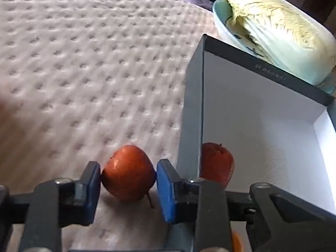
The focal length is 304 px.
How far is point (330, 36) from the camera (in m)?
0.310
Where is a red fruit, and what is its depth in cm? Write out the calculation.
Pixel: (127, 173)
Opposite edges: (124, 202), (134, 144)
Apparent size = sqrt((134 - 124)**2 + (202 - 144)**2) = 59 px
True size ~ 2.9 cm
Distance from the camera = focal length * true size / apparent size = 304 * 2.9 / 59 = 14.9 cm
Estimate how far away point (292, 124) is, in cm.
28.6
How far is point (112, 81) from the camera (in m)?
0.253
